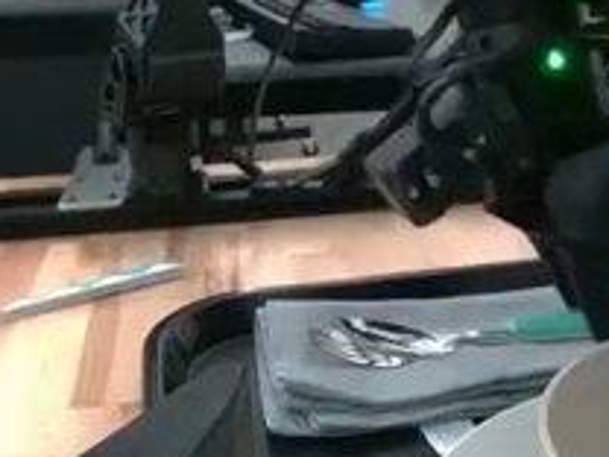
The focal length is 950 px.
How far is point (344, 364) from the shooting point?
50.3cm

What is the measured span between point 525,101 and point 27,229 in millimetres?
495

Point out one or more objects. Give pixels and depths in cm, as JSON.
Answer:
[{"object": "teal-handled spoon", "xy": [519, 326], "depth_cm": 52.7}]

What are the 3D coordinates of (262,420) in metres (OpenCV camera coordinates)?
(-0.020, 0.095, 0.471)

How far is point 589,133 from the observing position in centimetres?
38.8

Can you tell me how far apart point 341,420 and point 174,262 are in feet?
0.93

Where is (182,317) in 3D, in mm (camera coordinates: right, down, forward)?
(-68, 51, 548)

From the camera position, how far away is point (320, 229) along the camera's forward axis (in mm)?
752

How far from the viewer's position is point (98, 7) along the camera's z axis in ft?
3.78

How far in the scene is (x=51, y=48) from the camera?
3.833 ft

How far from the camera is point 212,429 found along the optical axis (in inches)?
3.44

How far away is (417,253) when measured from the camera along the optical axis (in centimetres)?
69.1

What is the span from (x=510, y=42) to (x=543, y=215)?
73mm

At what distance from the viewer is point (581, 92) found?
38.3cm

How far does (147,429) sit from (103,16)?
3.691 feet
